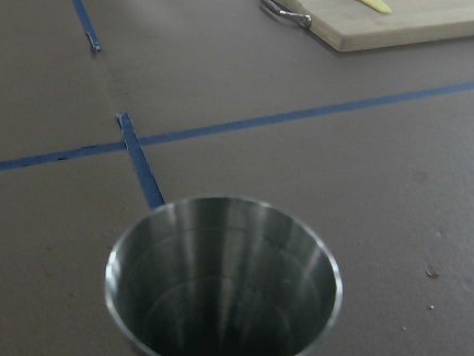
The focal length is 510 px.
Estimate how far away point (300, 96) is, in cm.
40.0
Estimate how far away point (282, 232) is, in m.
0.174
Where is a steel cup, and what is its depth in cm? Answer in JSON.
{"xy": [189, 276], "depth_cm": 18.7}
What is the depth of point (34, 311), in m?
0.235
